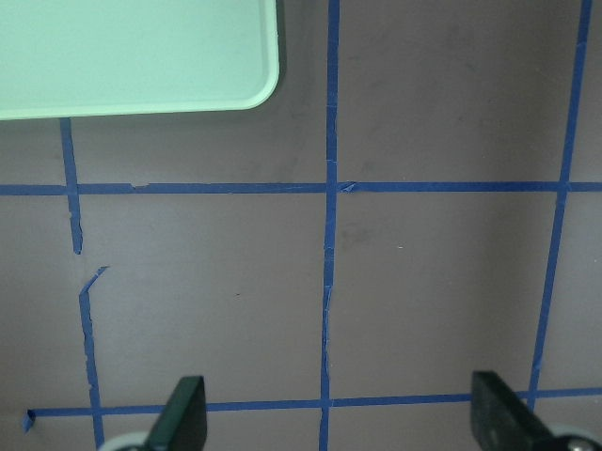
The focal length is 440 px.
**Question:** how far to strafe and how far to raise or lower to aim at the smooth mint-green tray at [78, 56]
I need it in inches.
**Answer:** left 8.2, then up 7.2

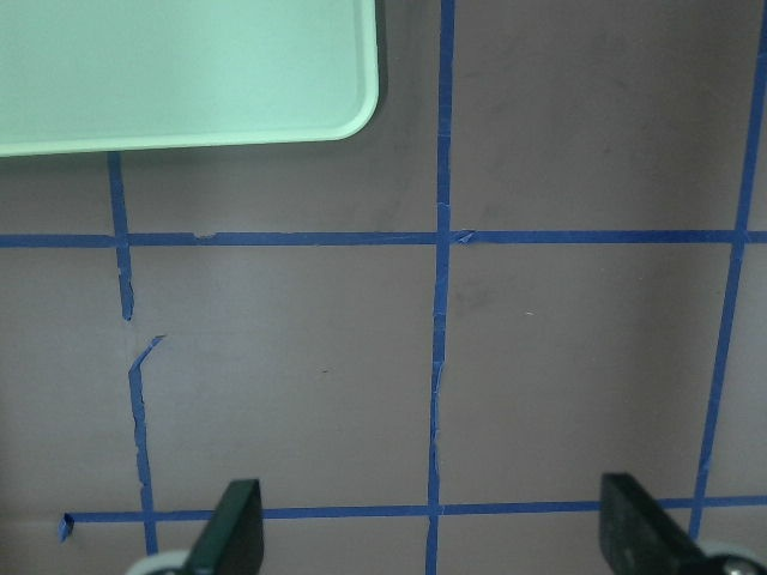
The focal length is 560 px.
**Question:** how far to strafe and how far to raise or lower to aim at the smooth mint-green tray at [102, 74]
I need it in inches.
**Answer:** left 8.4, then up 7.2

